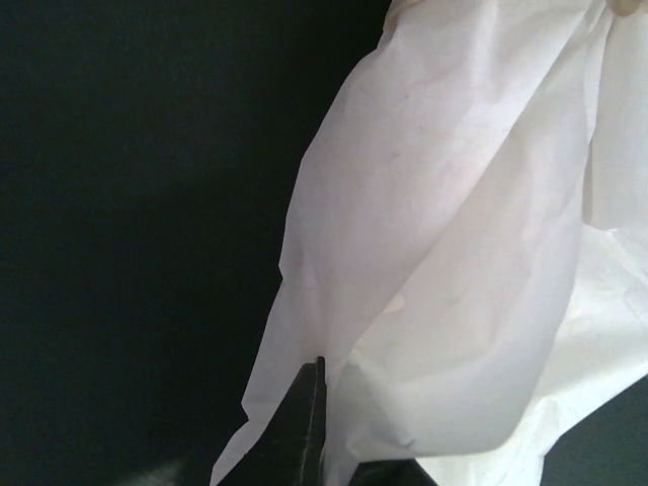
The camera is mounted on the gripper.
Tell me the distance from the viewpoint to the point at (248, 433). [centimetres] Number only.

10.0

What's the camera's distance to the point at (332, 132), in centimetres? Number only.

8.6

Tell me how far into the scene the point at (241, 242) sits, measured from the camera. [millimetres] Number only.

97

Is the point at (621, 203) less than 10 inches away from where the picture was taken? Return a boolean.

true

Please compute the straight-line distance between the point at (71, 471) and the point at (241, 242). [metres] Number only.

0.064

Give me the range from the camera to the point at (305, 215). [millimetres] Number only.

92

